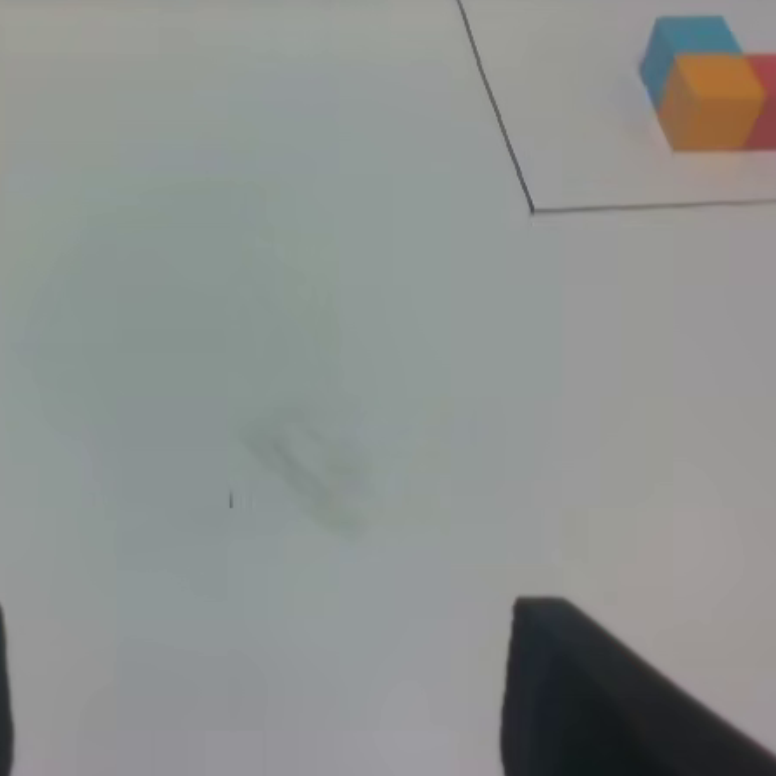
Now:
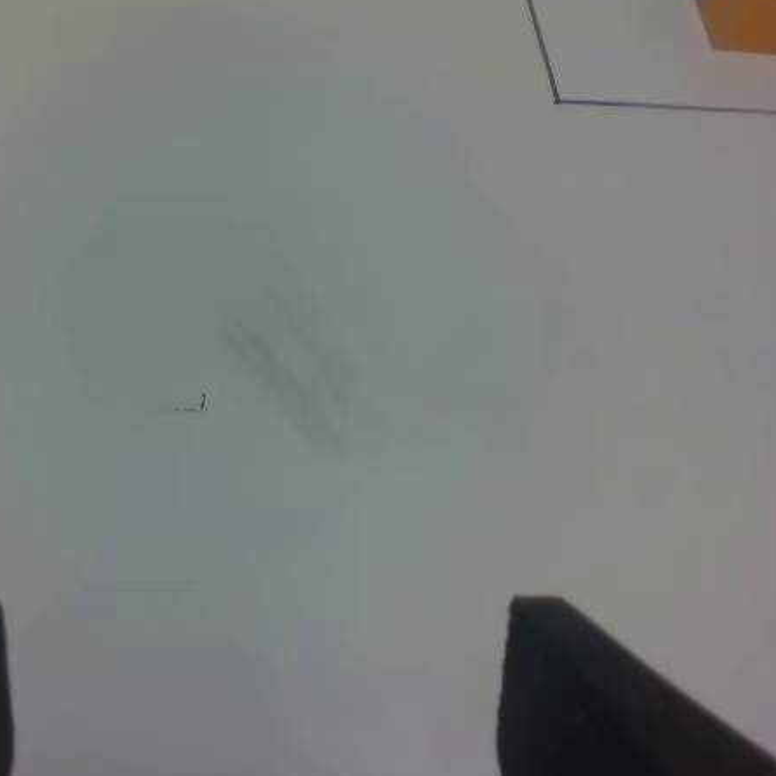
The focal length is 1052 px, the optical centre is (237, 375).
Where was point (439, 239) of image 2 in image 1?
[433, 342]
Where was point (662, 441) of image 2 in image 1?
[647, 511]
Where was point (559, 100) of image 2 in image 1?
[534, 210]
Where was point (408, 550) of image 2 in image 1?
[422, 624]
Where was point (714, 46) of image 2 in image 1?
[673, 149]
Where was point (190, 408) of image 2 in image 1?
[219, 508]
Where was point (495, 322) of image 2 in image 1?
[488, 413]
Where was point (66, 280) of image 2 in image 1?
[105, 403]
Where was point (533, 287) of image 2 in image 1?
[521, 380]
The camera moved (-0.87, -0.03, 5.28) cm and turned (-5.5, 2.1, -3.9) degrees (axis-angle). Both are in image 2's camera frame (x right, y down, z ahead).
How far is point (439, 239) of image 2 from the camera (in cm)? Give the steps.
In image 1: (433, 342)
Lens distortion: small
Corrected for the turn = (433, 342) rotated by (5.5, -2.1, 3.9) degrees = (400, 253)
Disparity in x = 400 - 439 = -39 px
Pixels from centre = 400 - 237 = 163 px
Depth = (focal length * move right - pixels from centre * move ahead) / disparity = (1052 * (-0.87) - 163 * 5.28) / (-39) = (-915.24 - 860.64) / (-39) = -1775.88 / (-39) = 45.5 cm
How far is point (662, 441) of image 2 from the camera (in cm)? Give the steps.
In image 1: (647, 511)
Lens distortion: small
Corrected for the turn = (647, 511) rotated by (5.5, -2.1, 3.9) degrees = (593, 434)
Disparity in x = 593 - 662 = -69 px
Pixels from centre = 593 - 237 = 356 px
Depth = (focal length * move right - pixels from centre * move ahead) / disparity = (1052 * (-0.87) - 356 * 5.28) / (-69) = (-915.24 - 1879.68) / (-69) = -2794.92 / (-69) = 40.5 cm
